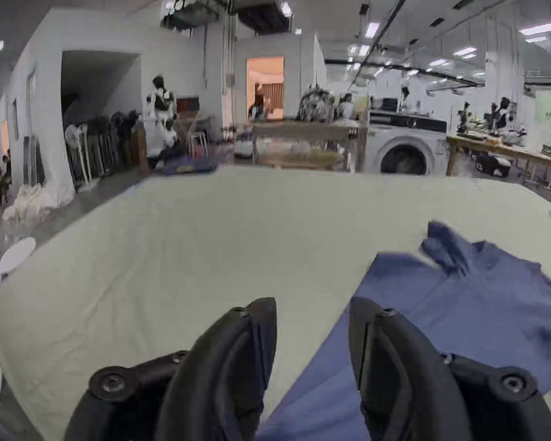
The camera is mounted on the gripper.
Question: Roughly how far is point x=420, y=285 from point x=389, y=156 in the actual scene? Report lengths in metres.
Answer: 1.272

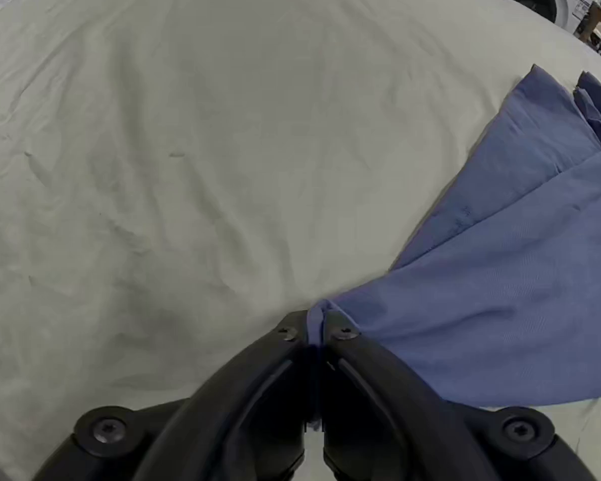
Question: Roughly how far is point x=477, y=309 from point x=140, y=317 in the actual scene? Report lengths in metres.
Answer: 0.193

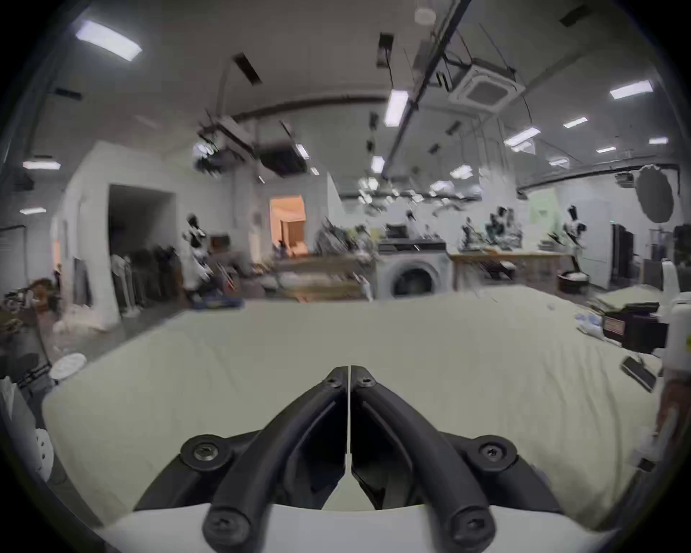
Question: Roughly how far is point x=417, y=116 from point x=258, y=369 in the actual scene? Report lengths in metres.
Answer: 8.145

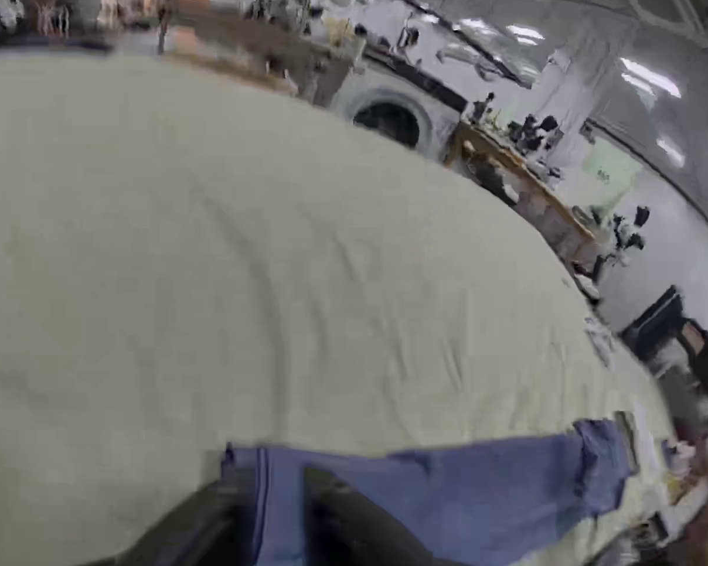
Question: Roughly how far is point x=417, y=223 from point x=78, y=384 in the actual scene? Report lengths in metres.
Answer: 0.545

